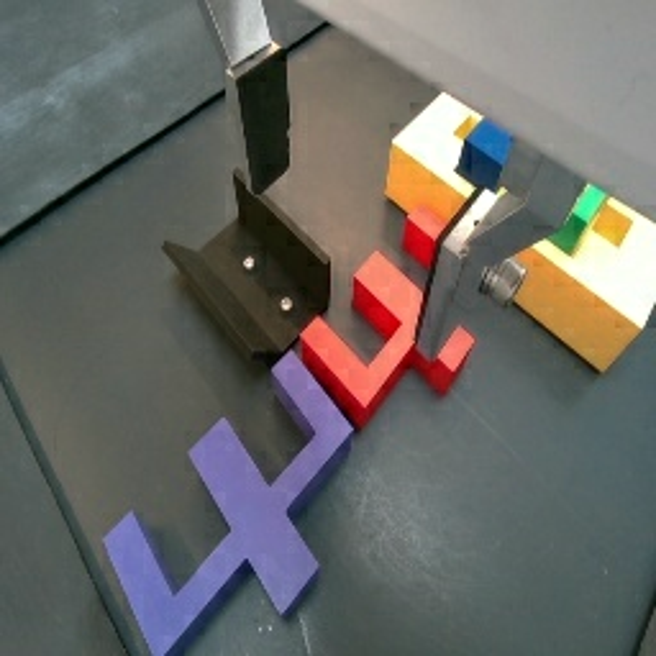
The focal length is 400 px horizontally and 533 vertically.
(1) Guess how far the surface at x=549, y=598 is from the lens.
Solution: The photo places the surface at x=549, y=598 at a depth of 26.0 centimeters.
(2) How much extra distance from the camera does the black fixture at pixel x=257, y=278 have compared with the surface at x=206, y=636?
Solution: In this image, the black fixture at pixel x=257, y=278 is behind the surface at x=206, y=636 by roughly 11.3 centimeters.
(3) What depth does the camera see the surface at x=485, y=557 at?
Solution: The camera is separated from the surface at x=485, y=557 by 27.1 centimeters.
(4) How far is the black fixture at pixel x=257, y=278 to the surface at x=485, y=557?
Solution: distance from the black fixture at pixel x=257, y=278 to the surface at x=485, y=557 is roughly 24.6 centimeters
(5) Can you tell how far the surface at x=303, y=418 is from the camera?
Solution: The distance between the lens and the surface at x=303, y=418 is 29.1 centimeters.
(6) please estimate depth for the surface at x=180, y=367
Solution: The camera is separated from the surface at x=180, y=367 by 33.3 centimeters.
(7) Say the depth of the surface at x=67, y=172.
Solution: The camera depth at the surface at x=67, y=172 is 40.8 centimeters.
